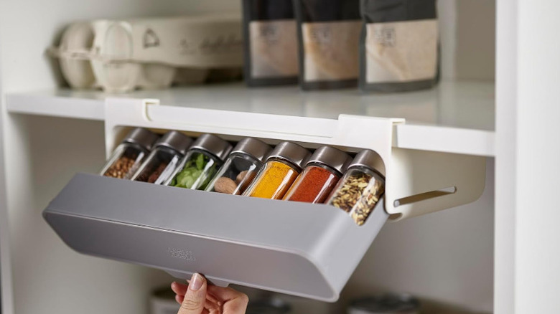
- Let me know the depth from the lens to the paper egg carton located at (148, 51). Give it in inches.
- It's 57.5 in away.
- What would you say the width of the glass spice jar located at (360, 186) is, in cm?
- Just about 4.2 cm.
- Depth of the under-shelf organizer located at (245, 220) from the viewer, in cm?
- About 107.9 cm.
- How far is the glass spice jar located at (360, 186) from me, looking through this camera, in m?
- About 1.087 m.
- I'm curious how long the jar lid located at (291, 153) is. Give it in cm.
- Somewhere around 3.7 cm.
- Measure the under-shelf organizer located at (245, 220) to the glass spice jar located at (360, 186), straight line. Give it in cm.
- ~11.3 cm
